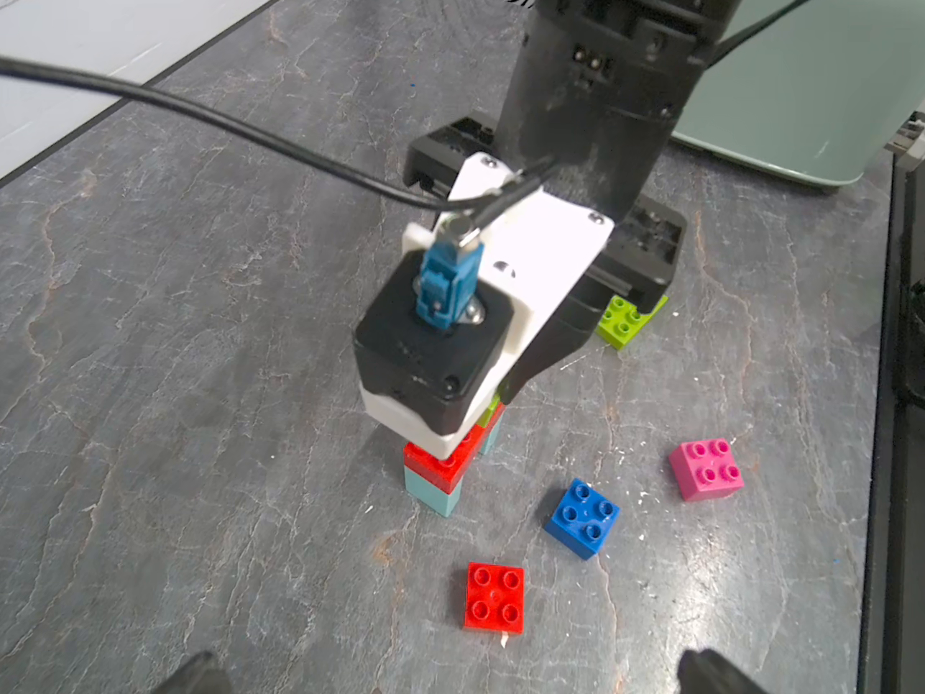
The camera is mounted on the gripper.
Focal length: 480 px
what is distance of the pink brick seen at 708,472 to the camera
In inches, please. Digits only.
12.1
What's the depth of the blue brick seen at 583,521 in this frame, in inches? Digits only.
11.3
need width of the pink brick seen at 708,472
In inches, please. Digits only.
1.5
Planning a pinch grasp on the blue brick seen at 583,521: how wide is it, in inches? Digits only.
1.3
